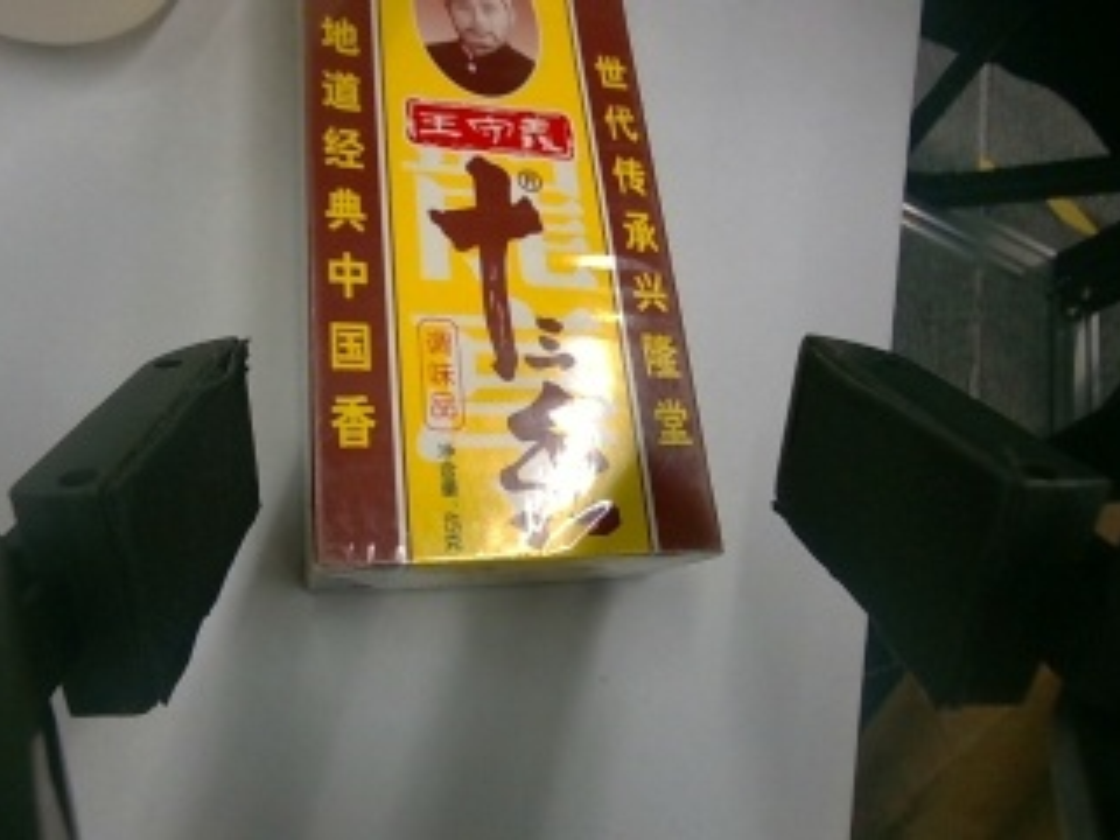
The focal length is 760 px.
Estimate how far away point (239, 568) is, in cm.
11.5
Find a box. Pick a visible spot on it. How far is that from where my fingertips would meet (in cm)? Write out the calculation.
Where the fingertips would meet: pixel (505, 387), depth ≈ 10.8 cm
Box: pixel (512, 467), depth ≈ 10.6 cm
Ahead = object depth − fingertip depth = 10.6 − 10.8 = -0.2 cm
Right of the fingertips ≈ 0.1 cm
Down from the fingertips ≈ 1.1 cm
Straight-line distance = √(ahead² + right² + down²) = √((-0.2)² + 0.1² + 1.1²) = 1.1 cm
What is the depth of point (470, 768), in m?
0.11
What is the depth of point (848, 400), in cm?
8.1
